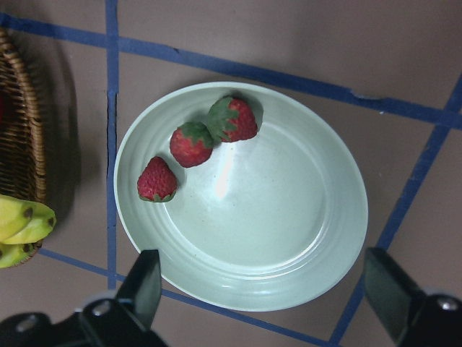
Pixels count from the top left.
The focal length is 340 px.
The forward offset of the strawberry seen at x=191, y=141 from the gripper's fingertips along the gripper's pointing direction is 86 millimetres.
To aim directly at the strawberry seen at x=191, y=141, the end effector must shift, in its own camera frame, up.
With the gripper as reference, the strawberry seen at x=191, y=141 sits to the left.
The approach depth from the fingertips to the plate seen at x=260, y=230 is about 114 millimetres.
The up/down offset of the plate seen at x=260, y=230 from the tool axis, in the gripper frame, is 34 millimetres down.
